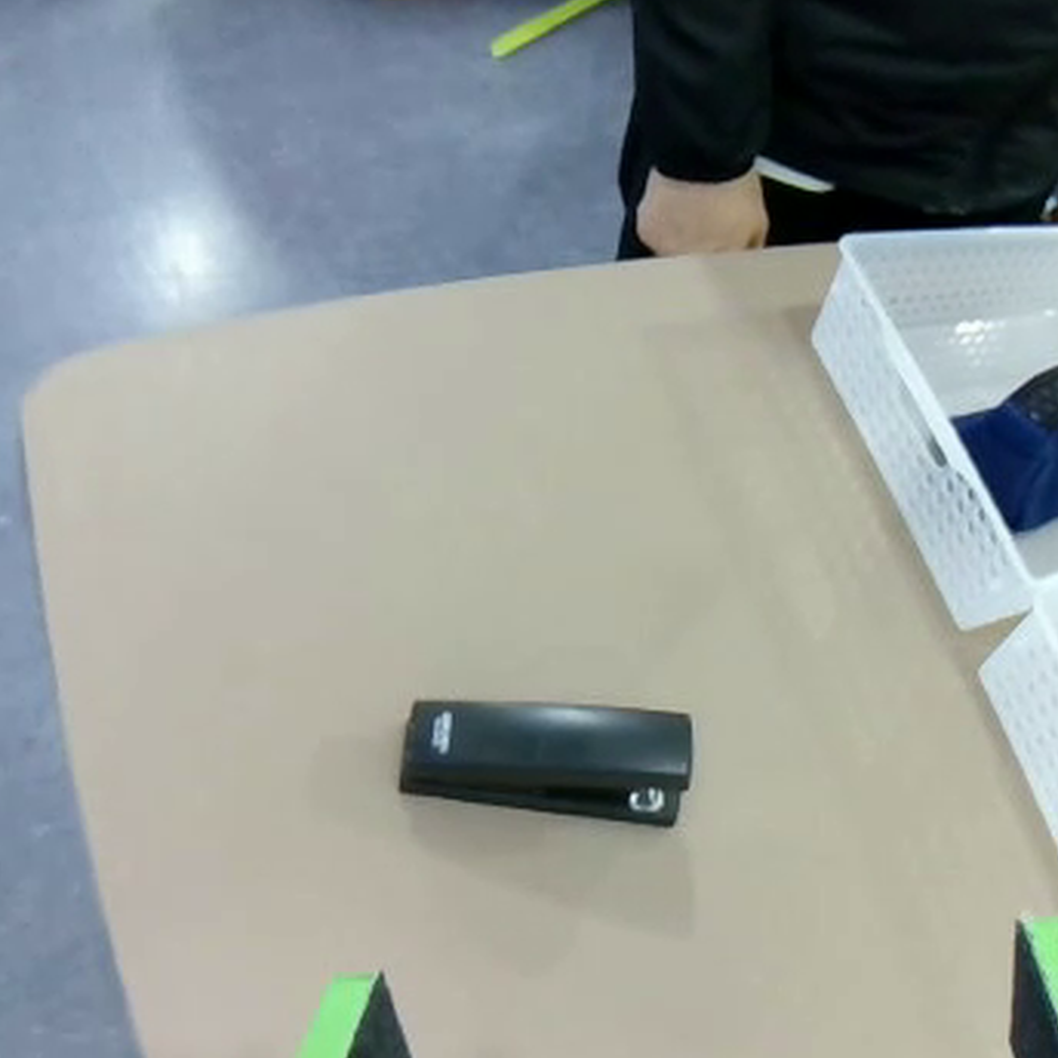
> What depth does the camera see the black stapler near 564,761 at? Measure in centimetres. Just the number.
42.7
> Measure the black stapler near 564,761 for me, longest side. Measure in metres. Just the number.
0.110
